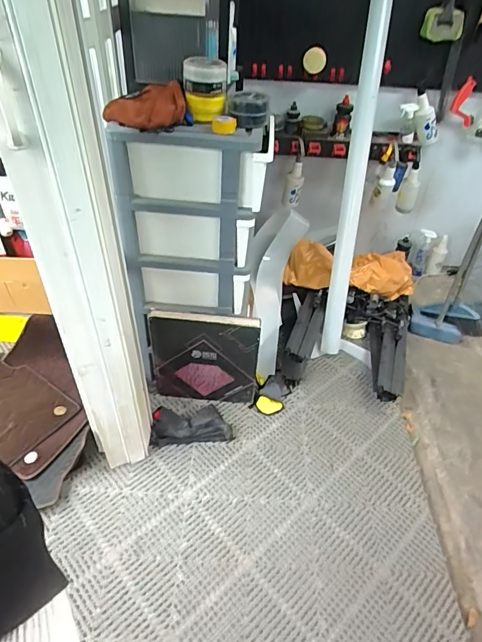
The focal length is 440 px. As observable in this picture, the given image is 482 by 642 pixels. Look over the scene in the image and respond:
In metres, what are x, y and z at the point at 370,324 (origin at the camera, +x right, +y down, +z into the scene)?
(0.495, 0.012, 1.674)

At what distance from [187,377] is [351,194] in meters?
0.85

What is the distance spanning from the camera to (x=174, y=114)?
3.082 feet

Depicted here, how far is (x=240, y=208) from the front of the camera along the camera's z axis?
110.7 cm

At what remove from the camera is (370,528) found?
1.28m

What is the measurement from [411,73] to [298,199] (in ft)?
1.73

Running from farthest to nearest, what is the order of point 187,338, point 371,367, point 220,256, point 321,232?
point 321,232, point 371,367, point 187,338, point 220,256

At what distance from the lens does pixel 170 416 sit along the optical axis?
149.1 cm

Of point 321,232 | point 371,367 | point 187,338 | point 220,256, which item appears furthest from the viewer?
point 321,232

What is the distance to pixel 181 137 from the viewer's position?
0.97 metres

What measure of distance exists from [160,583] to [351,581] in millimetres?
513

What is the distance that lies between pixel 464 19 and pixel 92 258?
1.24 m

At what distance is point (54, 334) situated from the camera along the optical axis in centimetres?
157.4

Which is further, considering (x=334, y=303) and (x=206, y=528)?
(x=334, y=303)

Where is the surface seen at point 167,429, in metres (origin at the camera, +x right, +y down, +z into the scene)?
(-0.244, 0.359, 1.449)

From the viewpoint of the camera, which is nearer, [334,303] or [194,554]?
[194,554]

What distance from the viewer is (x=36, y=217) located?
0.87m

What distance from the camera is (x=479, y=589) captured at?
1147 millimetres

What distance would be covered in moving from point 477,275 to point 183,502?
1.35m

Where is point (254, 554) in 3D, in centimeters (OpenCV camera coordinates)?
(3.8, 66.2, 124.2)

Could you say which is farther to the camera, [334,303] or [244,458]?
[334,303]

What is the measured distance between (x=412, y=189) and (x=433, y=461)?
938 millimetres

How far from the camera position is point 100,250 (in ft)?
3.00
